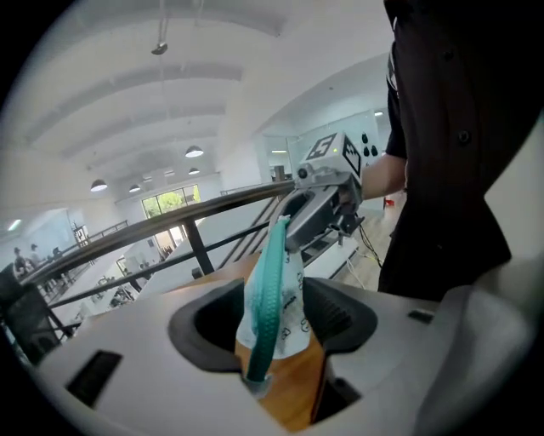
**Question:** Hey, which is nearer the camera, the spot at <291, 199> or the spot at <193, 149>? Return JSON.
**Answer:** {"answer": "spot at <291, 199>"}

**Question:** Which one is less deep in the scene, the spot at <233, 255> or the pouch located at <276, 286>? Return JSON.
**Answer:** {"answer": "pouch located at <276, 286>"}

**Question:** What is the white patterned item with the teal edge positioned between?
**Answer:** It is between the two black gripper fingers at the bottom of the view.

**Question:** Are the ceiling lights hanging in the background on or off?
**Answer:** On

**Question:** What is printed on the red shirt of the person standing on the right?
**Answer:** The shirt is black, not red.

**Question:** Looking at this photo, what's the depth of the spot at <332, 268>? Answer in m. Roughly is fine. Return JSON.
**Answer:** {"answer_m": 1.2}

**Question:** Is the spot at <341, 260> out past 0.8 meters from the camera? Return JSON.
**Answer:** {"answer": true}

